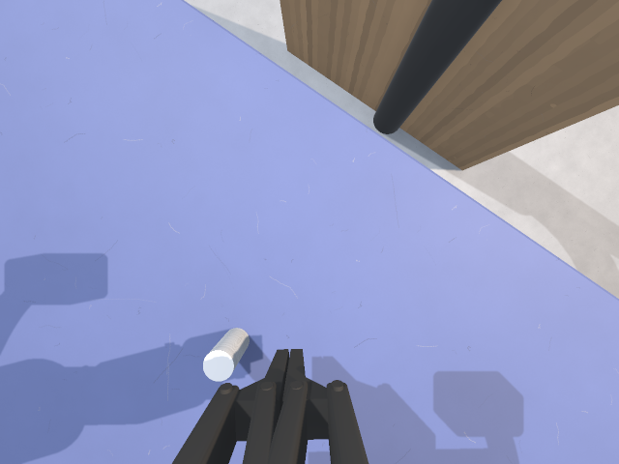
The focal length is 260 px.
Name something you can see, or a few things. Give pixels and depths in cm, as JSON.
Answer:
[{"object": "cap", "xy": [225, 355], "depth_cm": 13.4}]

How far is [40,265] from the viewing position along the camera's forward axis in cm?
16.8

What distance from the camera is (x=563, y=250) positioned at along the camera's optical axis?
822mm

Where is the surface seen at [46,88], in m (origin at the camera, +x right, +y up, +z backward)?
(-0.169, 0.092, -0.168)

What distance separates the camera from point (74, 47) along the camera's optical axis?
6.62 inches

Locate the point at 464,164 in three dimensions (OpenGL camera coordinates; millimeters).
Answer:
(469, 203, -793)

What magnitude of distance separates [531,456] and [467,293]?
0.108 m

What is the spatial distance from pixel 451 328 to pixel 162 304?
18.2 centimetres

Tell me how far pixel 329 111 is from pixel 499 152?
0.682 metres

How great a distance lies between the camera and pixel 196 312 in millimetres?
166

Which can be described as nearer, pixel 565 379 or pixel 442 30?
pixel 565 379

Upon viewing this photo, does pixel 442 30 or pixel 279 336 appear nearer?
pixel 279 336

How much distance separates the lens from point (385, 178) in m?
0.164

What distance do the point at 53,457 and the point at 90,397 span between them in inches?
1.79

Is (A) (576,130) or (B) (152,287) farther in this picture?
(A) (576,130)

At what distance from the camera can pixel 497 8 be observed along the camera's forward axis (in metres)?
0.388

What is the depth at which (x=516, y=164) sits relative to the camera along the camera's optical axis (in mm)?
826

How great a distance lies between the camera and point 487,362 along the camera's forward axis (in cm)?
16.2
